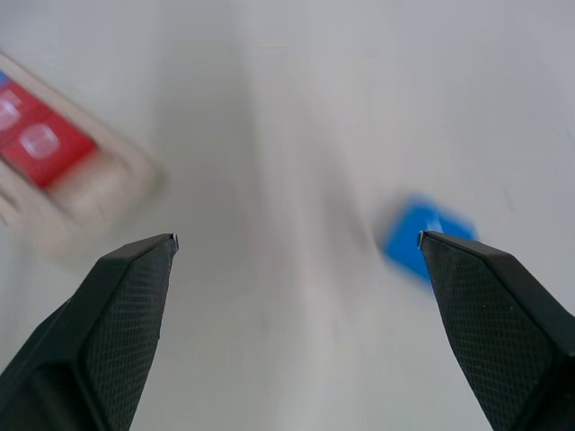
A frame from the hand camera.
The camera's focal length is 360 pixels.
1. In this picture, how far from the camera is the spot at pixel (321, 296)?
15.4 cm
2. In this picture, how far from the camera is the spot at pixel (100, 141)?
18.1 cm
3. In this picture, how far from the camera is the spot at pixel (492, 256)?
7.4 cm
